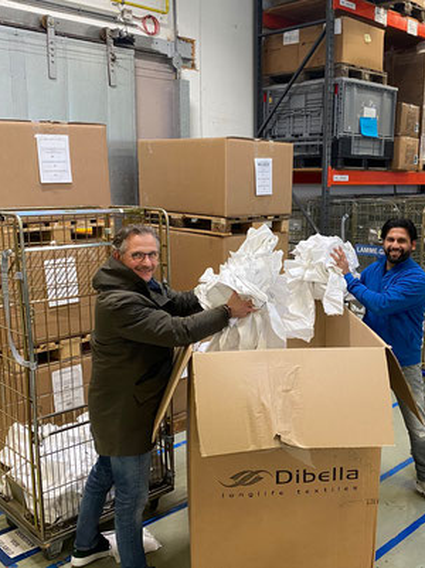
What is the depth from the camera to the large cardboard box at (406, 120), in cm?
608.2
